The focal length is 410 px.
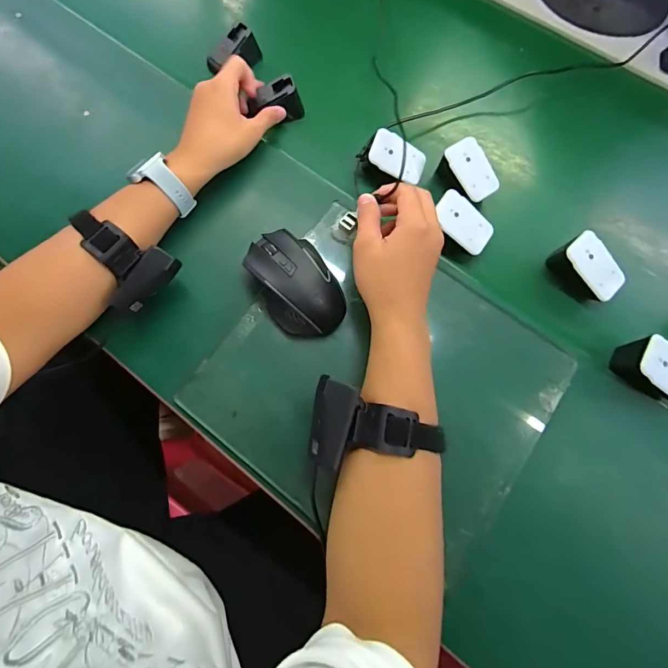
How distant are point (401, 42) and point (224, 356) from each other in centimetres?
49.4

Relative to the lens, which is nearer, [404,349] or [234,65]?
[404,349]

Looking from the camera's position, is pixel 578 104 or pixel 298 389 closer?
pixel 298 389

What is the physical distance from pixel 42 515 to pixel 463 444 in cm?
37.0

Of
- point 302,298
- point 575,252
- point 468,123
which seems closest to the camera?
point 302,298

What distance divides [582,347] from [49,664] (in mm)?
525

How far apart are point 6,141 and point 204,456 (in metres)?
0.723

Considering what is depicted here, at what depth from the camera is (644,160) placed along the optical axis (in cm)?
56.6

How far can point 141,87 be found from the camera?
0.479 m

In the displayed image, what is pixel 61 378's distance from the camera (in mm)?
591

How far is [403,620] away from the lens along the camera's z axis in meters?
0.311

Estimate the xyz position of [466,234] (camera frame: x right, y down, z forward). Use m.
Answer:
(0.138, -0.109, 0.439)

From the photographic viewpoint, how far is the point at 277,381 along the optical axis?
41.0 centimetres

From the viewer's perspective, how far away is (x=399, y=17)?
1.755 feet

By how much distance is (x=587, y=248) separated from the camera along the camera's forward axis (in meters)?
0.441

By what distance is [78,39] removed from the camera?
0.481 meters

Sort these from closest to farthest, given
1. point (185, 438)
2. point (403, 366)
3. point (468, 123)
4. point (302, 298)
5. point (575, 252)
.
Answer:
1. point (403, 366)
2. point (302, 298)
3. point (575, 252)
4. point (468, 123)
5. point (185, 438)

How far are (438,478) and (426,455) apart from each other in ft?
0.060

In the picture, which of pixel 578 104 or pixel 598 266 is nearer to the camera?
pixel 598 266

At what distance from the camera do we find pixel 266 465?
0.394 m

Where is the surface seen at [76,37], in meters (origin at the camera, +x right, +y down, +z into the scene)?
(-0.351, -0.406, 0.482)

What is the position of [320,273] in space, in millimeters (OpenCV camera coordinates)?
(-15, -62, 396)

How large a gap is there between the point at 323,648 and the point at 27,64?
720 mm
